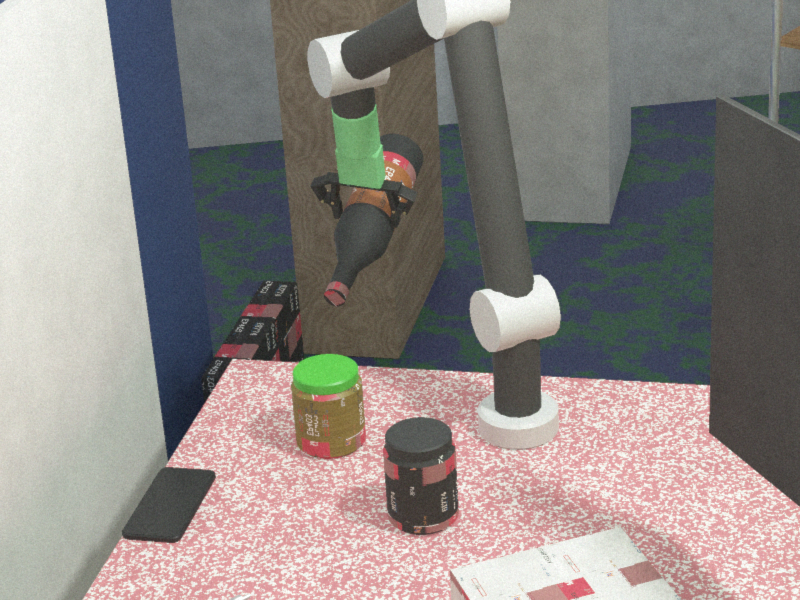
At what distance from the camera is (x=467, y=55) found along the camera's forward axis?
2.037 m

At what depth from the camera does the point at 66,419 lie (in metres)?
2.173

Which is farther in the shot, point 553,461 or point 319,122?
point 319,122

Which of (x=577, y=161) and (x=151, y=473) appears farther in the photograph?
(x=577, y=161)

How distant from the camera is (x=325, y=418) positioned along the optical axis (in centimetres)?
213.9

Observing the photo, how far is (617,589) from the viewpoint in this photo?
1.811 metres

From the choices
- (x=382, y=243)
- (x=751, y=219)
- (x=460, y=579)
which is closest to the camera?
(x=751, y=219)

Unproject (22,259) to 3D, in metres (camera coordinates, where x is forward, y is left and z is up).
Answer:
(2.030, 0.429, 0.046)

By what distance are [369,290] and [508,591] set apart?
2033mm

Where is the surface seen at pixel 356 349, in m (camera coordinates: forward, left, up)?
(3.893, 0.095, -0.108)

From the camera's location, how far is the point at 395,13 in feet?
7.004

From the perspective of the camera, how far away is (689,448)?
7.036 feet

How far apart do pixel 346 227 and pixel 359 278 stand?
1.373 meters

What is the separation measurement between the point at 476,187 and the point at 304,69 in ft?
5.263

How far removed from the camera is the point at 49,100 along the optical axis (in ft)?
6.831

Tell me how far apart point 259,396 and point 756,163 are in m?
0.860

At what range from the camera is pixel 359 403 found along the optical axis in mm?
2159
